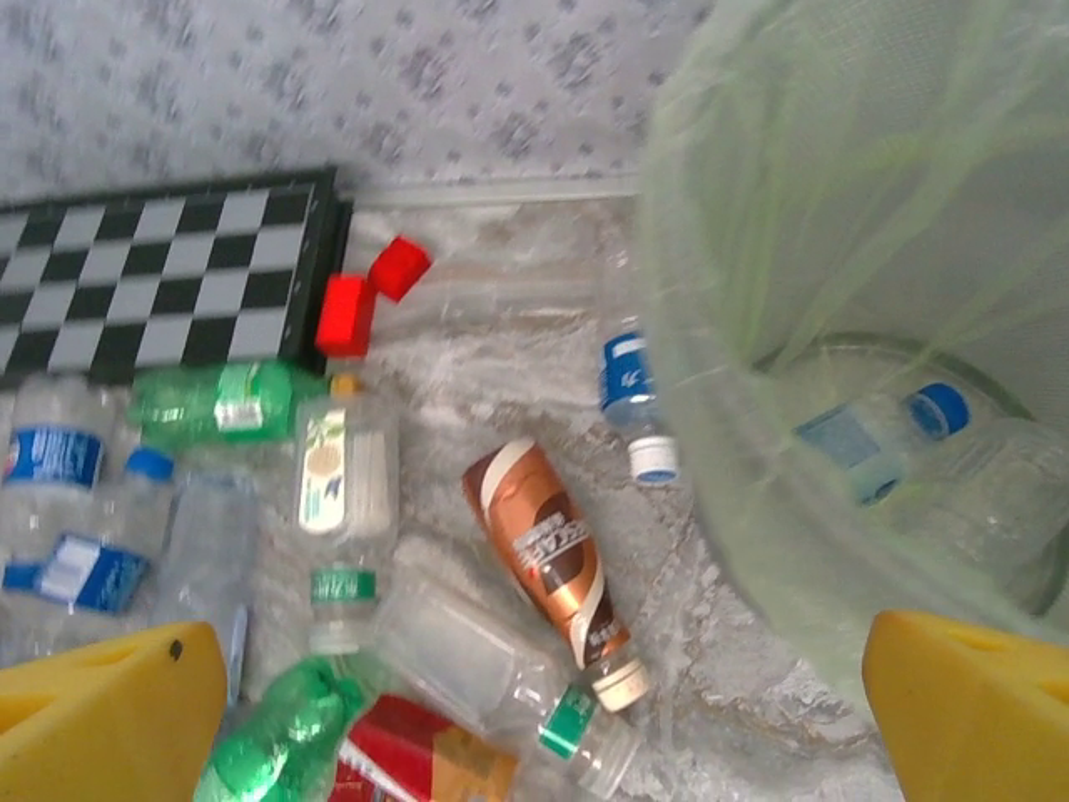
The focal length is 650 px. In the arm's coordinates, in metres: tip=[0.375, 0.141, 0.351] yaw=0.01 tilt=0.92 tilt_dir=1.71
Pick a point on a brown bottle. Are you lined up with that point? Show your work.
Brown bottle: at (543, 543)
Where the gripper would land if it went straight down: (637, 711)
Offset right in the picture ≈ -0.044 m
Offset up in the picture ≈ 0.088 m
Picture right, in the arm's axes = (cos(yaw), sin(yaw)) = (cos(0.01), sin(0.01)) = (1.000, 0.010)
Picture up, in the arm's axes = (-sin(yaw), cos(yaw)) = (-0.010, 1.000)
Move = offset right × picture right + offset up × picture up = -0.044 × (1.000, 0.010) + 0.088 × (-0.010, 1.000) = (-0.045, 0.088) m
New position = tip + move = (0.375, 0.141) + (-0.045, 0.088) = (0.330, 0.229) m
Length of the move = √((-0.045)² + 0.088²) = 0.099 m
Lined up (within 0.02 m)? 0.099 ≥ 0.02, so no
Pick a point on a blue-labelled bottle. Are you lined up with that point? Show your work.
Blue-labelled bottle: at (630, 381)
Where the gripper would land if it went straight down: (637, 711)
Offset right in the picture ≈ 0.014 m
Offset up in the picture ≈ 0.185 m
Picture right, in the arm's axes = (cos(yaw), sin(yaw)) = (cos(0.01), sin(0.01)) = (1.000, 0.010)
Picture up, in the arm's axes = (-sin(yaw), cos(yaw)) = (-0.010, 1.000)
Move = offset right × picture right + offset up × picture up = 0.014 × (1.000, 0.010) + 0.185 × (-0.010, 1.000) = (0.012, 0.185) m
New position = tip + move = (0.375, 0.141) + (0.012, 0.185) = (0.387, 0.326) m
Length of the move = √(0.012² + 0.185²) = 0.185 m
Lined up (within 0.02 m)? 0.185 ≥ 0.02, so no
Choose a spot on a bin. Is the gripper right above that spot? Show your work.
Bin: at (835, 251)
Where the gripper would land if it went straight down: (637, 711)
Offset right in the picture ≈ 0.129 m
Offset up in the picture ≈ 0.217 m
Picture right, in the arm's axes = (cos(yaw), sin(yaw)) = (cos(0.01), sin(0.01)) = (1.000, 0.010)
Picture up, in the arm's axes = (-sin(yaw), cos(yaw)) = (-0.010, 1.000)
Move = offset right × picture right + offset up × picture up = 0.129 × (1.000, 0.010) + 0.217 × (-0.010, 1.000) = (0.127, 0.218) m
New position = tip + move = (0.375, 0.141) + (0.127, 0.218) = (0.502, 0.359) m
Length of the move = √(0.127² + 0.218²) = 0.252 m
Lined up (within 0.02 m)? 0.252 ≥ 0.02, so no
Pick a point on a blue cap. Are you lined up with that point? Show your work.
Blue cap: at (946, 406)
Where the gripper would land if it went straight down: (637, 711)
Offset right in the picture ≈ 0.201 m
Offset up in the picture ≈ 0.161 m
Picture right, in the arm's axes = (cos(yaw), sin(yaw)) = (cos(0.01), sin(0.01)) = (1.000, 0.010)
Picture up, in the arm's axes = (-sin(yaw), cos(yaw)) = (-0.010, 1.000)
Move = offset right × picture right + offset up × picture up = 0.201 × (1.000, 0.010) + 0.161 × (-0.010, 1.000) = (0.199, 0.163) m
New position = tip + move = (0.375, 0.141) + (0.199, 0.163) = (0.574, 0.304) m
Length of the move = √(0.199² + 0.163²) = 0.257 m
Lined up (within 0.02 m)? 0.257 ≥ 0.02, so no
